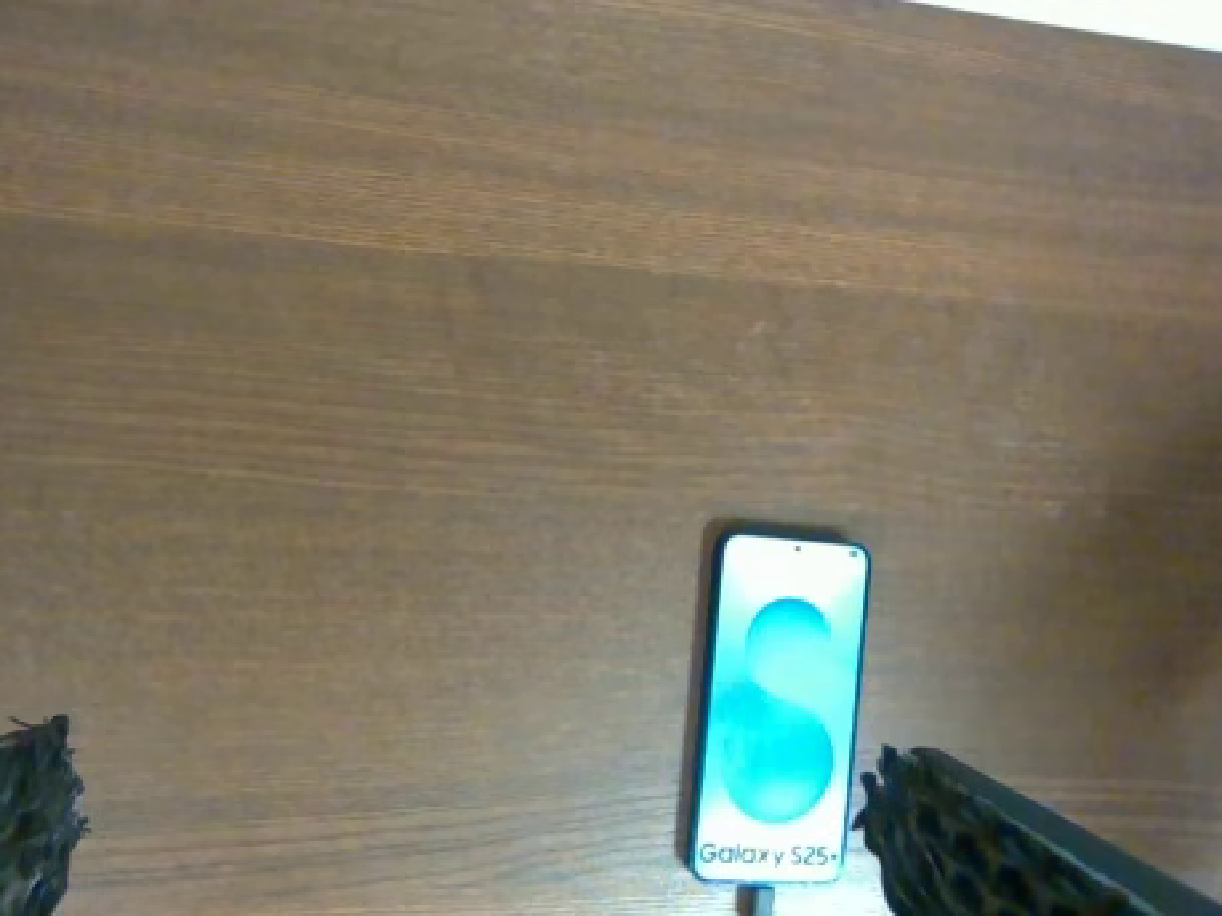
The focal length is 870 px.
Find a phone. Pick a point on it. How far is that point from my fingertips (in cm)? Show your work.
Where the fingertips would meet: at (482, 787), depth ≈ 9.5 cm
Phone: at (789, 589), depth ≈ 39.6 cm
Ahead = object depth − fingertip depth = 39.6 − 9.5 = 30.1 cm
Right of the fingertips ≈ 13.8 cm
Down from the fingertips ≈ 1.6 cm
Distance = √(ahead² + right² + down²) = √(30.1² + 13.8² + 1.6²) = 33.2 cm
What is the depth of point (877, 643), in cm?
41.5
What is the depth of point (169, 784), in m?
0.350
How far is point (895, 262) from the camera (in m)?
0.423
